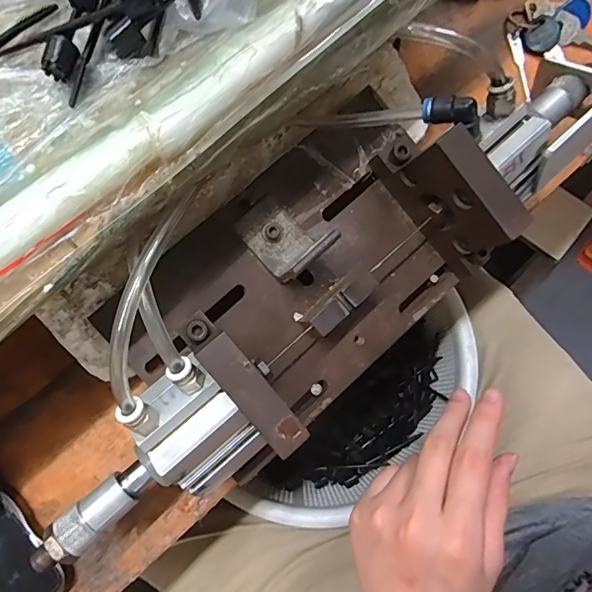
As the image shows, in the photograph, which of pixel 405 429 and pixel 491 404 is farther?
pixel 405 429

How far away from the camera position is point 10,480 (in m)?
0.295

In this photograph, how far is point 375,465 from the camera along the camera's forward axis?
52.8cm

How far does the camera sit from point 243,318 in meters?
0.296

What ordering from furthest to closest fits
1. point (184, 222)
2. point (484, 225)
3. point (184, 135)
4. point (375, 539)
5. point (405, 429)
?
point (405, 429) > point (184, 222) > point (484, 225) > point (375, 539) > point (184, 135)

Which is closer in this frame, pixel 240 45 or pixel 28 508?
pixel 240 45

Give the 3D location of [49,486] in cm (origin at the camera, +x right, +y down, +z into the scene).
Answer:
(-17.4, 13.4, 29.8)

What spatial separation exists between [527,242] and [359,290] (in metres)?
0.826

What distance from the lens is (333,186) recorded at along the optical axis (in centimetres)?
31.4

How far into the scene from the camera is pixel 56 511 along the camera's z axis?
0.292m

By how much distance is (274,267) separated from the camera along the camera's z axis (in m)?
0.294

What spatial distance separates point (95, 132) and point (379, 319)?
0.208 metres

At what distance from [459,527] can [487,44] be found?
16.01 inches

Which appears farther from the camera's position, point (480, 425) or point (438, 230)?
point (438, 230)

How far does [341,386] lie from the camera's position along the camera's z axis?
12.12 inches

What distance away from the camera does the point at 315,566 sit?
410mm

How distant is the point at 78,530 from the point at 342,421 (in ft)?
1.153

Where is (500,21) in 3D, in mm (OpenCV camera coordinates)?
(180, -242, 422)

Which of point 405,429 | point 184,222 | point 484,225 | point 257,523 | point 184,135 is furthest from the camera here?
point 405,429

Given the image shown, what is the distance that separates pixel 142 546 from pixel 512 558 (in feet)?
0.938

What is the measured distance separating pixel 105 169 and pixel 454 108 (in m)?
0.191

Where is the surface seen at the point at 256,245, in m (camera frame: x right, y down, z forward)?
(-0.026, -0.033, 0.293)

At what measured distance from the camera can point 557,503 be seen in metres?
0.389
